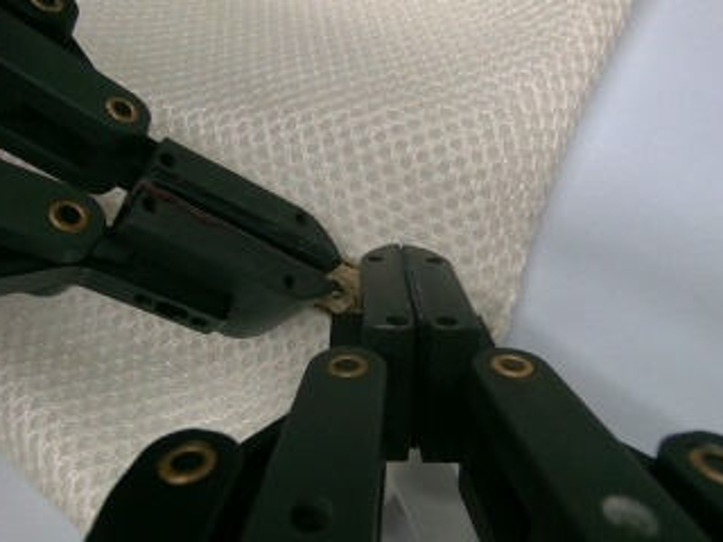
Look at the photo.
What's the camera depth reading for the spot at (279, 39)? Roughly is fine. Don't use digits.
Answer: sixteen centimetres
How far is it from the spot at (398, 238) over to the spot at (624, 217)? Roughly is fine. Don't use digits.
Answer: six centimetres
Distance of the spot at (690, 30) from the lens? Roughly is fine. Don't use digits.
Answer: fifteen centimetres
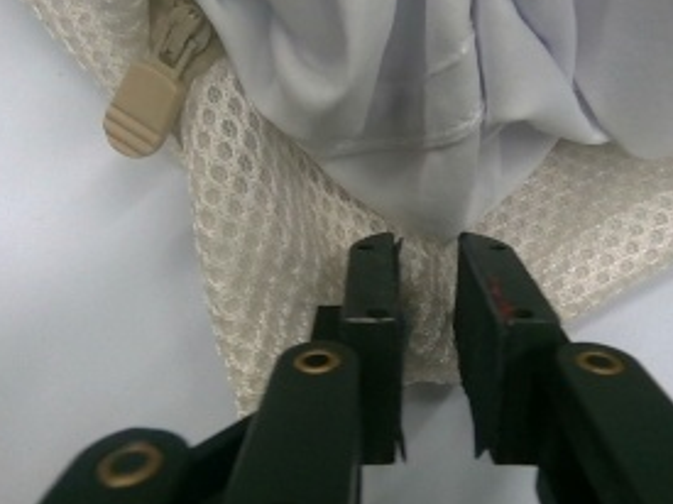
What's the camera depth reading for the spot at (625, 385)? Roughly is fine. Don't use digits.
Answer: six centimetres
How far is it from the spot at (47, 6) over to the spot at (598, 336)? Roughly is fine. Don't use digits.
Answer: twelve centimetres
Distance of the spot at (67, 417) from the lens? Roughly is fine. Don't use digits.
Answer: eleven centimetres
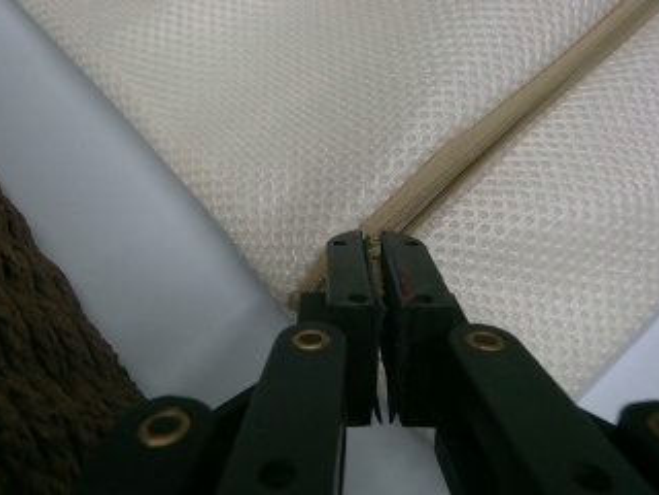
What's the camera depth reading for the spot at (515, 357)? Roughly is fine. Don't use digits.
Answer: seven centimetres
How far is it from the spot at (386, 163) over to the spot at (497, 300)? Roughly is fine. Don't use digits.
Answer: five centimetres
Distance of the spot at (575, 242) from the lens? Roughly is fine. Don't use digits.
Answer: twelve centimetres
